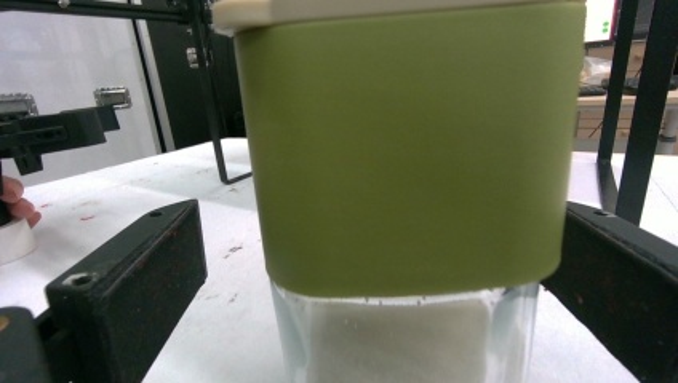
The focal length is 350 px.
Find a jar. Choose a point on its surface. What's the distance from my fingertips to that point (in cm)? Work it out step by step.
Where the fingertips would meet: at (366, 211), depth: about 11.2 cm
Jar: at (408, 182), depth: about 5.5 cm
Ahead = object depth - fingertip depth = 5.5 - 11.2 = -5.7 cm
Right of the fingertips: about 0.2 cm
Down from the fingertips: about -0.8 cm
Distance = sqrt(ahead^2 + right^2 + down^2) = sqrt((-5.7)^2 + 0.2^2 + (-0.8)^2) = 5.8 cm
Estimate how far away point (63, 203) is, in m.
0.38
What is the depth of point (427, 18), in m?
0.05
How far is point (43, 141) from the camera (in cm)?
21.8
